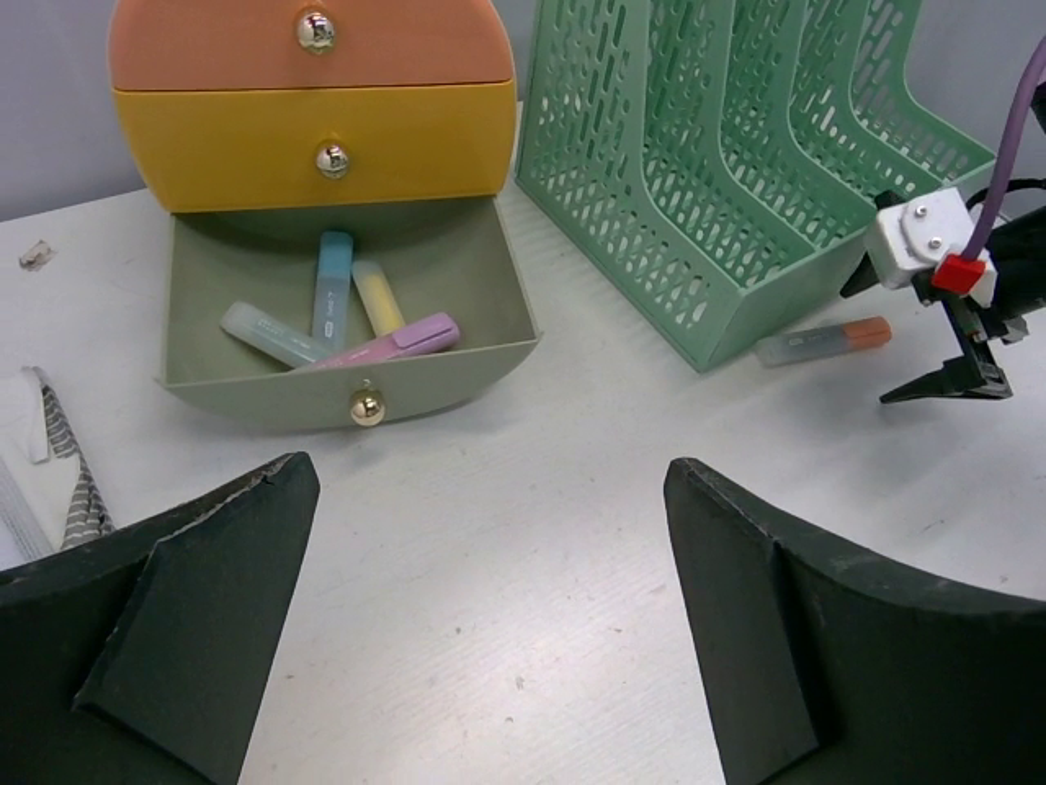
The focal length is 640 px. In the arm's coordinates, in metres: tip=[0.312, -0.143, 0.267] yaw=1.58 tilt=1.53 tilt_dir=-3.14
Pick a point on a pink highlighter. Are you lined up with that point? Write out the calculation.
Pink highlighter: pixel (433, 334)
Where the gripper would land, going straight down: (456, 702)
Offset right in the image ~ -0.029 m
Offset up in the image ~ 0.210 m
Image right, in the arm's axes = (cos(yaw), sin(yaw)) = (cos(1.58), sin(1.58)) = (-0.009, 1.000)
Image up, in the arm's axes = (-sin(yaw), cos(yaw)) = (-1.000, -0.009)
Move = offset right * image right + offset up * image up = -0.029 * (-0.009, 1.000) + 0.210 * (-1.000, -0.009) = (-0.210, -0.031) m
New position = tip + move = (0.312, -0.143) + (-0.210, -0.031) = (0.102, -0.174) m
Length of the move = sqrt((-0.210)**2 + (-0.031)**2) = 0.212 m
Lined up (within 0.02 m)? 0.212 >= 0.02, so no
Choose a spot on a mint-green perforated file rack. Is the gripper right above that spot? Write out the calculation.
Mint-green perforated file rack: pixel (713, 143)
Where the gripper would land, going straight down: (456, 702)
Offset right in the image ~ 0.169 m
Offset up in the image ~ 0.373 m
Image right, in the arm's axes = (cos(yaw), sin(yaw)) = (cos(1.58), sin(1.58)) = (-0.009, 1.000)
Image up, in the arm's axes = (-sin(yaw), cos(yaw)) = (-1.000, -0.009)
Move = offset right * image right + offset up * image up = 0.169 * (-0.009, 1.000) + 0.373 * (-1.000, -0.009) = (-0.375, 0.166) m
New position = tip + move = (0.312, -0.143) + (-0.375, 0.166) = (-0.063, 0.023) m
Length of the move = sqrt((-0.375)**2 + 0.166**2) = 0.410 m
Lined up (within 0.02 m)? 0.410 >= 0.02, so no
